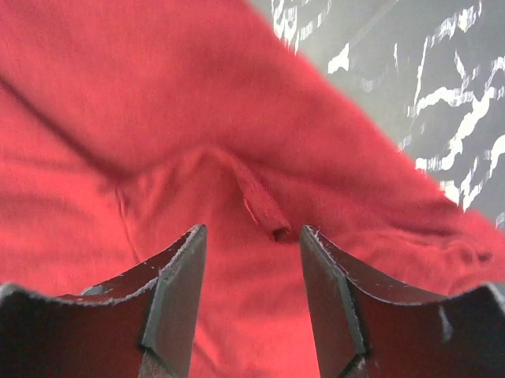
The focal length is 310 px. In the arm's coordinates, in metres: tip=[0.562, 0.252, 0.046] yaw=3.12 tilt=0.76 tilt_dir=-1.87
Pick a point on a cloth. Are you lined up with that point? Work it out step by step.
Cloth: pixel (158, 117)
Spot straight below the gripper: (240, 219)
Error right in the picture ≈ -0.042 m
Error up in the picture ≈ 0.056 m
Picture right, in the arm's axes = (cos(yaw), sin(yaw)) = (cos(3.12), sin(3.12)) = (-1.000, 0.022)
Picture up, in the arm's axes = (-sin(yaw), cos(yaw)) = (-0.022, -1.000)
Move = error right × picture right + error up × picture up = -0.042 × (-1.000, 0.022) + 0.056 × (-0.022, -1.000) = (0.041, -0.057) m
Target = tip + move = (0.562, 0.252) + (0.041, -0.057) = (0.603, 0.195) m
Distance to move = √(0.041² + (-0.057)²) = 0.070 m
Lined up (within 0.02 m)? 0.070 ≥ 0.02, so no
